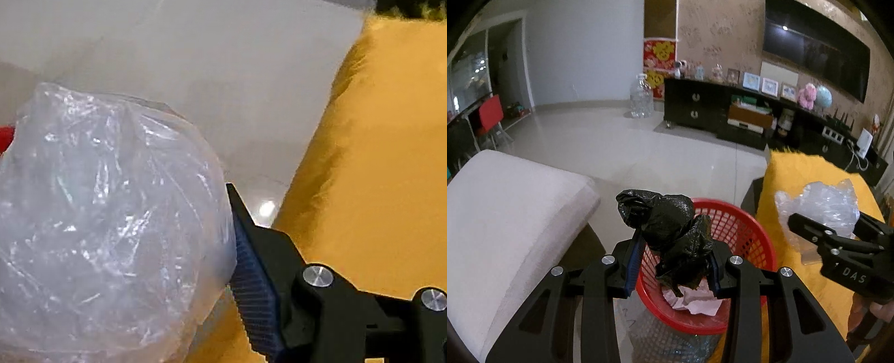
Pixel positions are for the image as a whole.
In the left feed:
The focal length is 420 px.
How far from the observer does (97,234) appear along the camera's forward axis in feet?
0.263

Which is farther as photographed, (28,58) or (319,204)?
(28,58)

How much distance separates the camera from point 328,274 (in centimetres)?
8.8

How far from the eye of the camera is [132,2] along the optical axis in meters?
1.078

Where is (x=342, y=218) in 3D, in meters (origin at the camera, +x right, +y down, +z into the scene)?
(0.075, 0.025, 0.255)

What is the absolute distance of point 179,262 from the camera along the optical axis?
8.6 centimetres

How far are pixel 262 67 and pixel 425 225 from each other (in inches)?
28.80

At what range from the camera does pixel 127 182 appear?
0.087 meters

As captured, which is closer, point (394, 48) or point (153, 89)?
point (394, 48)

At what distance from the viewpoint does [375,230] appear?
250mm

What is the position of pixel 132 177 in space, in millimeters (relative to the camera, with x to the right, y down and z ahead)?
(-19, -1, 88)

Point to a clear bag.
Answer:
(96, 245)

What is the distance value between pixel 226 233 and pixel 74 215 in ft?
0.116

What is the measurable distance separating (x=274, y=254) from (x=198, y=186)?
0.93 inches

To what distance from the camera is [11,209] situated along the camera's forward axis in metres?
0.079

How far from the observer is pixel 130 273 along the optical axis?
3.14 inches

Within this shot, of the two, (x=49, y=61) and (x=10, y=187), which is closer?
(x=10, y=187)

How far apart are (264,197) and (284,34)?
479mm
